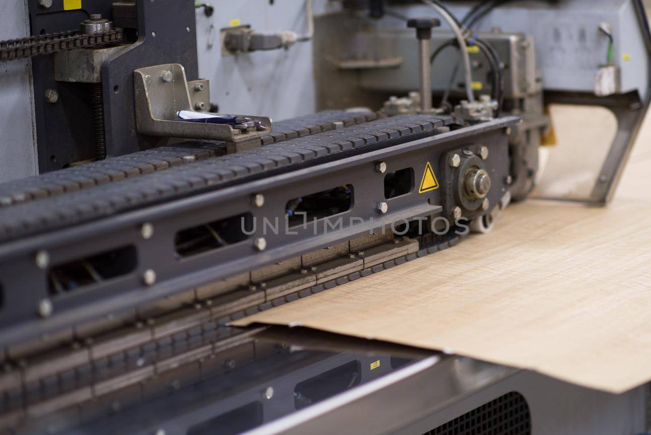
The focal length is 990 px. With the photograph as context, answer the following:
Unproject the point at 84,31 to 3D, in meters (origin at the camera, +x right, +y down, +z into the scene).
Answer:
(-0.41, -0.31, 1.69)

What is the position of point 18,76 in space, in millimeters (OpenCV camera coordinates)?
(-515, -236, 1682)

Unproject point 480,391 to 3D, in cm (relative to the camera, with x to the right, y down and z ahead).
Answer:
(25, 28, 161)

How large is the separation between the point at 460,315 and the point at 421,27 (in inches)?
29.6

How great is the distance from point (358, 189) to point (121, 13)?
0.52 meters

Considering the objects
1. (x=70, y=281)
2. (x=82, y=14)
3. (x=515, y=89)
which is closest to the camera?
(x=70, y=281)

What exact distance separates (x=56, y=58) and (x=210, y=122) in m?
0.30

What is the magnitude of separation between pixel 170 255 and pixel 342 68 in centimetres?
111

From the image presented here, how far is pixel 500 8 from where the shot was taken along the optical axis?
7.58ft

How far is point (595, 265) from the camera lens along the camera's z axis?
179cm

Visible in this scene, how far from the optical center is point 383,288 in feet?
5.41

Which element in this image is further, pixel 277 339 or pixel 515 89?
pixel 515 89

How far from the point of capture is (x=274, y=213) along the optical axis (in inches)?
59.0

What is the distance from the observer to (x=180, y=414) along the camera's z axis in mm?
1226

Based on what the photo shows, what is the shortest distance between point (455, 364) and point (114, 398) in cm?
47

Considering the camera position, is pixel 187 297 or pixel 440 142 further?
pixel 440 142

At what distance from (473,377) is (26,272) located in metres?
0.61

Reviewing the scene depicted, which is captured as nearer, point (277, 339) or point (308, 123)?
point (277, 339)

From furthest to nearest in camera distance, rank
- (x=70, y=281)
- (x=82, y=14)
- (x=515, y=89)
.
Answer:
(x=515, y=89)
(x=82, y=14)
(x=70, y=281)

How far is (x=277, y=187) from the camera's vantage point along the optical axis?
150 centimetres

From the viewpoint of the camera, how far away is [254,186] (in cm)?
142

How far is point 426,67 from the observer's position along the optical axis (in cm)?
208

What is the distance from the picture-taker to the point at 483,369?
1.40m
